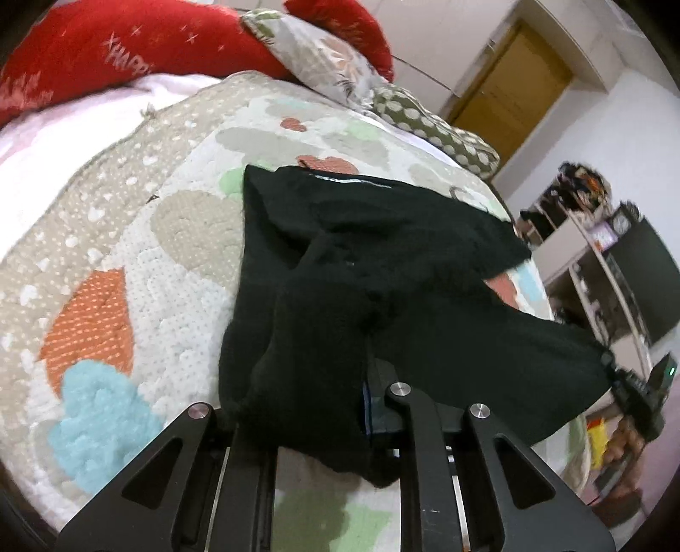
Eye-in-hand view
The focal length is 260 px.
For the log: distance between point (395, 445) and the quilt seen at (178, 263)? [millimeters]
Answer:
180mm
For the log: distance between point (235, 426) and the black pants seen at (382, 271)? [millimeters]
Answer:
168mm
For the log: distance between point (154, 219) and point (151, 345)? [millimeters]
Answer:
113mm
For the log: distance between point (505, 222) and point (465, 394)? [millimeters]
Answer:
445mm
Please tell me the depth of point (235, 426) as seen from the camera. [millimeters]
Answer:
65mm
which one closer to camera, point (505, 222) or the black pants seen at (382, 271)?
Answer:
The black pants seen at (382, 271)
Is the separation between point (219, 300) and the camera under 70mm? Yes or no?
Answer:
No
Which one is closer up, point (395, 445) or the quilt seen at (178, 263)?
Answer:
Point (395, 445)
